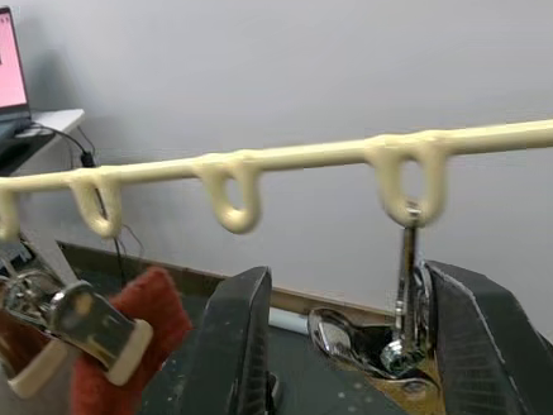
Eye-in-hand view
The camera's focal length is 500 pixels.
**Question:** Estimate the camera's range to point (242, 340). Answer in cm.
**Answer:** 7 centimetres.

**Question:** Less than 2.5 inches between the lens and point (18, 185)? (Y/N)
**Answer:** N

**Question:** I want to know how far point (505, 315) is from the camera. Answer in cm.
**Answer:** 7 centimetres.

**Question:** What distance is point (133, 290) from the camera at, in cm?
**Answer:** It's roughly 15 centimetres from the lens.

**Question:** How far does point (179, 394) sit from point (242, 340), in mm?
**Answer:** About 12 millimetres apart.

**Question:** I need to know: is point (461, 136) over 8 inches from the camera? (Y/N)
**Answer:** N

